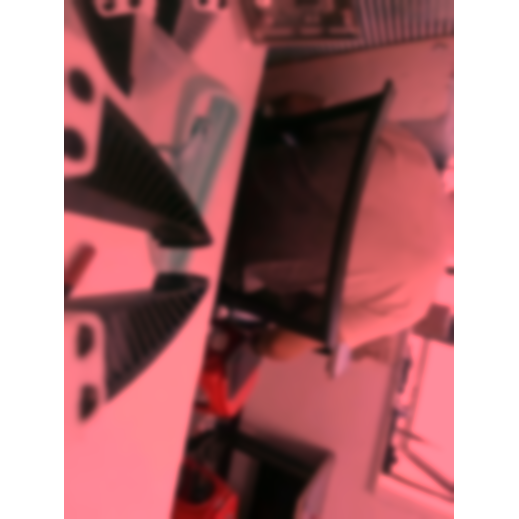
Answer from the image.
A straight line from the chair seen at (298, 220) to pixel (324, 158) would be 12cm long.
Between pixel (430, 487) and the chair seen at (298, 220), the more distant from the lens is pixel (430, 487).
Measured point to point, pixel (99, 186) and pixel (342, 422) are 231cm apart.
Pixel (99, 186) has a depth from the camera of 8cm.
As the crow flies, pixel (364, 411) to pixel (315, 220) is 177cm.
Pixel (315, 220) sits 65cm from the camera.
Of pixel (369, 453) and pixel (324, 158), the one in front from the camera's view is pixel (324, 158).
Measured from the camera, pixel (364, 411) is 209cm away.
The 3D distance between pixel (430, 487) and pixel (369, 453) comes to 35cm.
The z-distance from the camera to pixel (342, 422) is 213cm.
